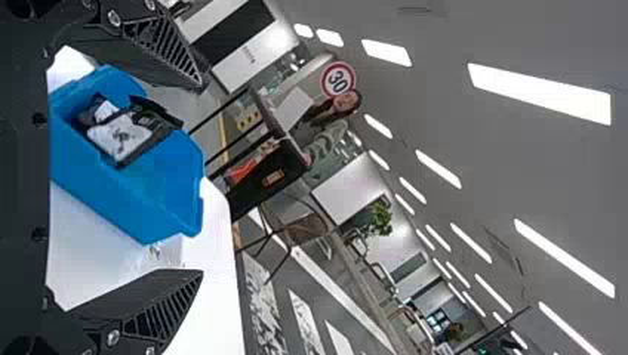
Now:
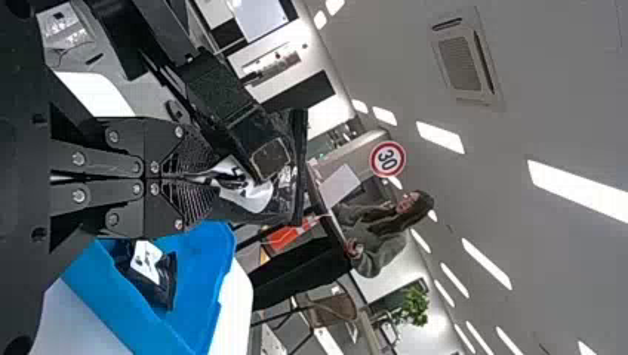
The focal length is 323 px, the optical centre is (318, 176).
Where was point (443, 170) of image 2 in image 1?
[393, 87]
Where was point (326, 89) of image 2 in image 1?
[265, 16]
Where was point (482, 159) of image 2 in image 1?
[427, 69]
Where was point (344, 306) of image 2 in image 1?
[315, 224]
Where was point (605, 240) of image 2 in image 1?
[533, 128]
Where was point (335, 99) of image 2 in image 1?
[276, 26]
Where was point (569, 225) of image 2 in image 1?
[505, 120]
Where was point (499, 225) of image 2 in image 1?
[447, 131]
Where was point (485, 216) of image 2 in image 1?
[434, 125]
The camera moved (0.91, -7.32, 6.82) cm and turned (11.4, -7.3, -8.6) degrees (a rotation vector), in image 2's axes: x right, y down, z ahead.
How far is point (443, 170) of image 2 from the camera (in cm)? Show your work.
Match in image 1: (393, 87)
Lens distortion: small
Corrected for the turn = (393, 87) rotated by (-11.4, 7.3, 8.6) degrees = (443, 166)
Disparity in y = 166 − 170 = -4 px, too small to triangulate
Depth ≈ 484.3 cm
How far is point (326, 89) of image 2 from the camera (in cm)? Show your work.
Match in image 1: (265, 16)
Lens distortion: small
Corrected for the turn = (265, 16) rotated by (-11.4, 7.3, 8.6) degrees = (327, 88)
Disparity in x = 327 − 326 = 1 px, too small to triangulate
Depth ≈ 726.4 cm
